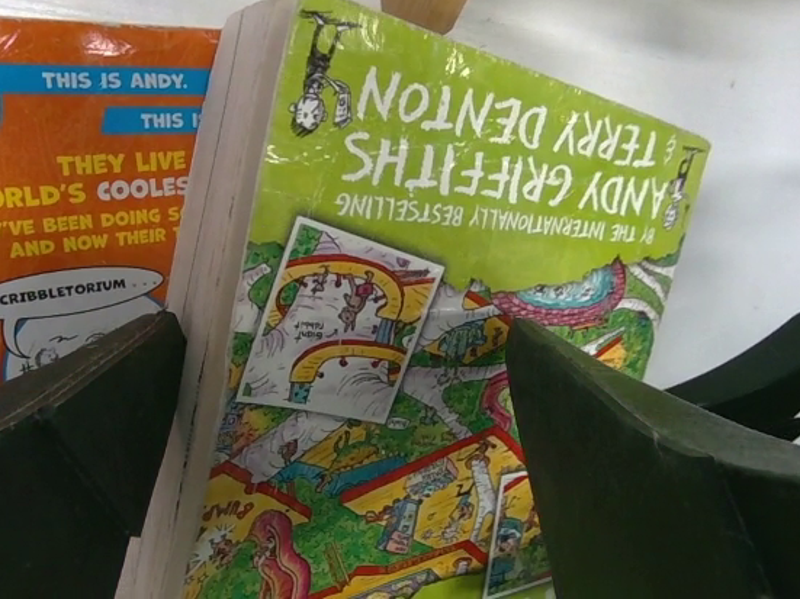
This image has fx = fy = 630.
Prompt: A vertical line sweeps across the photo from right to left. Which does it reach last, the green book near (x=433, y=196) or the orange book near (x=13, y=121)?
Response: The orange book.

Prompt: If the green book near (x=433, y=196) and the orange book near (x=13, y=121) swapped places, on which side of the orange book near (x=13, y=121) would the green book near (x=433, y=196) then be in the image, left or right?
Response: Left.

